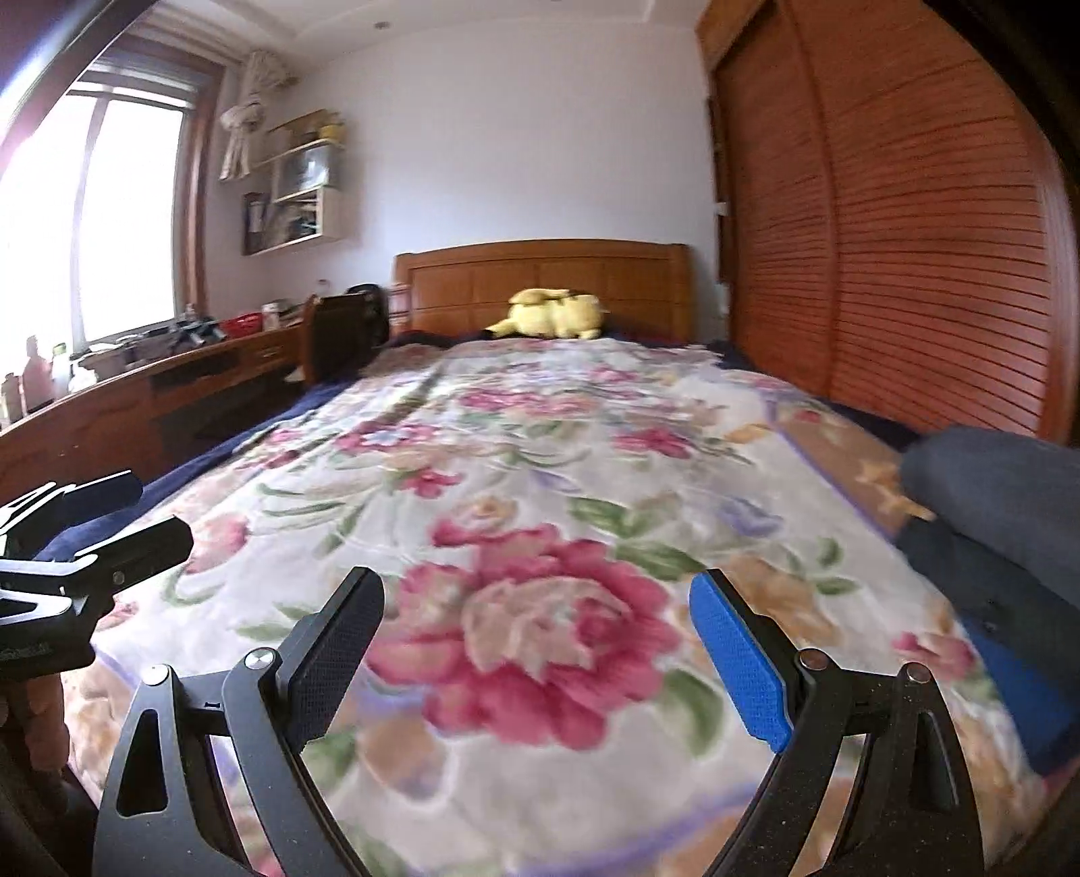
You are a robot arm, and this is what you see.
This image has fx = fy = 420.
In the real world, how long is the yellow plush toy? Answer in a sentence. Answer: The estimate for the length of the yellow plush toy is 37cm.
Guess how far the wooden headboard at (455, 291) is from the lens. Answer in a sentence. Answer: From the viewpoint of this photo, the wooden headboard at (455, 291) is 181cm away.
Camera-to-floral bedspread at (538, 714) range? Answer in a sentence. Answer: Along the camera's viewing axis, the floral bedspread is 23cm out.
